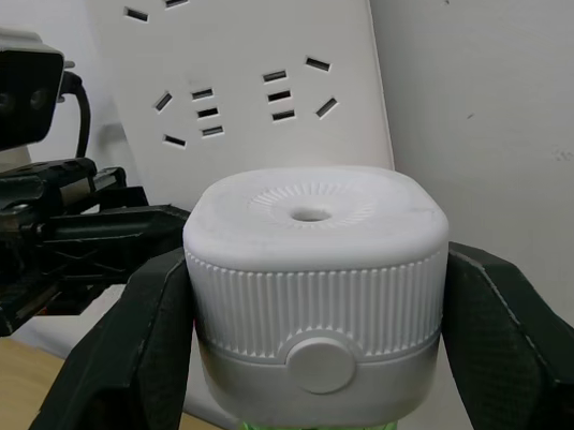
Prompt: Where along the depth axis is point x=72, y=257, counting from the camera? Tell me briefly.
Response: The range from the camera to point x=72, y=257 is 146mm.

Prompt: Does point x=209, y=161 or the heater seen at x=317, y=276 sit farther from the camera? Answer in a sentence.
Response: When point x=209, y=161 and the heater seen at x=317, y=276 are compared by camera distance, the farther is point x=209, y=161.

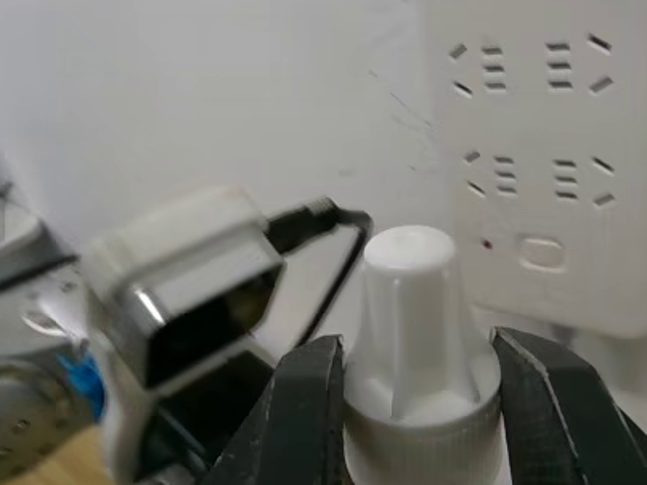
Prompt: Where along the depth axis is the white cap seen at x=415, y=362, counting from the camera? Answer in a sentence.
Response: The range from the camera to the white cap seen at x=415, y=362 is 89mm.

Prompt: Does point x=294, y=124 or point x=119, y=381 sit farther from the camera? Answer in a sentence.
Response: When point x=294, y=124 and point x=119, y=381 are compared by camera distance, the farther is point x=294, y=124.

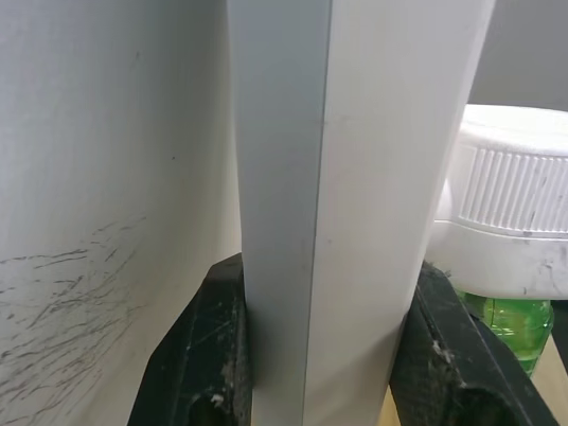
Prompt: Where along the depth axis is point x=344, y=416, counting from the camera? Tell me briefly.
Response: The range from the camera to point x=344, y=416 is 81mm.

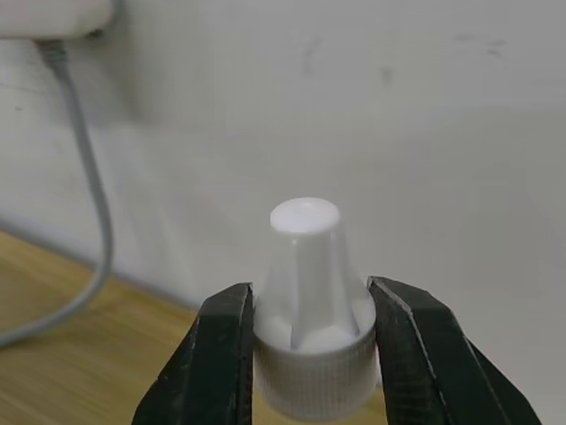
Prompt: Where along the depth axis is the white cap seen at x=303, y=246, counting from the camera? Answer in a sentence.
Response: The range from the camera to the white cap seen at x=303, y=246 is 83mm.

